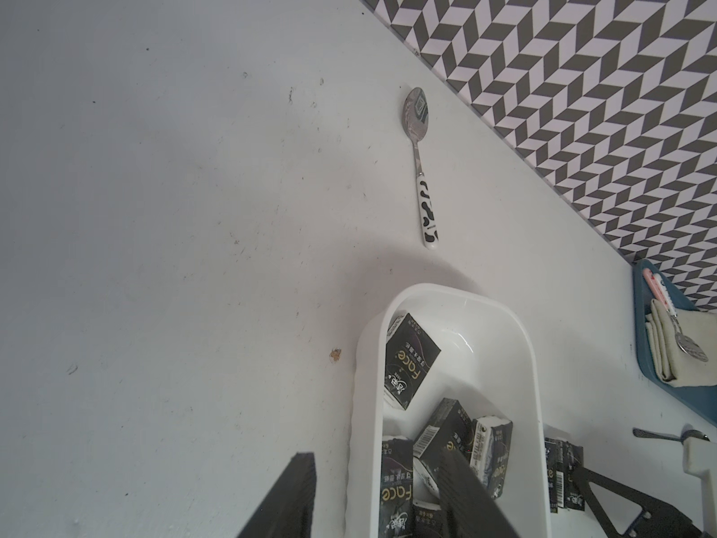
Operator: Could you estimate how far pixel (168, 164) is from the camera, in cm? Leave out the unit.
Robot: 23.5
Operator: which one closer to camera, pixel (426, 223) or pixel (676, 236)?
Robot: pixel (426, 223)
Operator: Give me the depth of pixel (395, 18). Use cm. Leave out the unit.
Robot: 40.2
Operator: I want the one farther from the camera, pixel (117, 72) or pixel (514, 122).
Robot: pixel (514, 122)
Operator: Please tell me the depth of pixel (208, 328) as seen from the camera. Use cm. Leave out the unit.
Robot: 21.9
